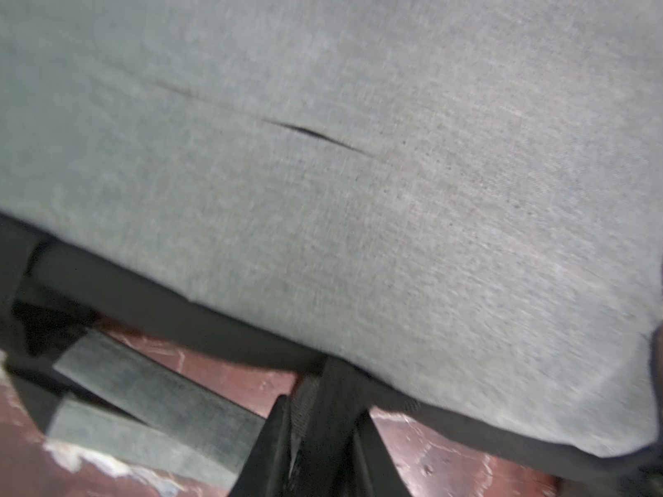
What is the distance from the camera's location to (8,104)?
0.295 feet

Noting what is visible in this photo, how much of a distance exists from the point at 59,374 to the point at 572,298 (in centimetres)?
19.8

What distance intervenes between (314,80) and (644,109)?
14.9 centimetres

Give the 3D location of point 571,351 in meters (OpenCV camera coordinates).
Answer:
(0.093, 0.038, 0.113)

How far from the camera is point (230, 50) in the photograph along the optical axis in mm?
101

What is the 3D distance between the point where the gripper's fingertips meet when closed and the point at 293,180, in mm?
74

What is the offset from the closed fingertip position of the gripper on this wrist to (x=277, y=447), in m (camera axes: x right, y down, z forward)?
(-0.009, -0.003, -0.026)

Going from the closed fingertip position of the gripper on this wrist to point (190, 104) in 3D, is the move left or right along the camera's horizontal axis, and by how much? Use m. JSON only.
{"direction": "left", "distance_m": 0.047}

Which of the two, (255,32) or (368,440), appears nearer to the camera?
(368,440)

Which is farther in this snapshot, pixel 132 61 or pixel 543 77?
pixel 543 77

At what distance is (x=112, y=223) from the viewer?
9.1cm

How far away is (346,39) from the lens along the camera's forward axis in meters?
0.108

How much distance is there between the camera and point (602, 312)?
11.8cm

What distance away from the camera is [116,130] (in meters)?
0.095

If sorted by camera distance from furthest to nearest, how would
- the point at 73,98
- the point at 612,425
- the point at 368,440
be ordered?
the point at 612,425 → the point at 73,98 → the point at 368,440

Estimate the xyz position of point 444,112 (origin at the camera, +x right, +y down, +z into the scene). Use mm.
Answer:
(44, -50, 111)

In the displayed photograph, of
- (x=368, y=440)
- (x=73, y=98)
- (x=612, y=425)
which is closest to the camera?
(x=368, y=440)

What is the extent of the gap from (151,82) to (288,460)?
5.00 inches

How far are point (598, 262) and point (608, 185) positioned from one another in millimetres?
32

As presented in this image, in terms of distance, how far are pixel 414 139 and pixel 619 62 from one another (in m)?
0.107

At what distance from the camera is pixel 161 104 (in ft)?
0.322

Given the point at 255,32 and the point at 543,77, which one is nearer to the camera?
the point at 255,32

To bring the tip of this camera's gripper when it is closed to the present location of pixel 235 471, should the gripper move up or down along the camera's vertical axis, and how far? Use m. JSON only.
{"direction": "down", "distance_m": 0.018}

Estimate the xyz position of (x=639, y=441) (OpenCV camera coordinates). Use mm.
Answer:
(120, 71, 116)

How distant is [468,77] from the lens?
115mm

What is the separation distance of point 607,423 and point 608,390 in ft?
0.039

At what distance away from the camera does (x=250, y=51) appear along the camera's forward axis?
0.102m
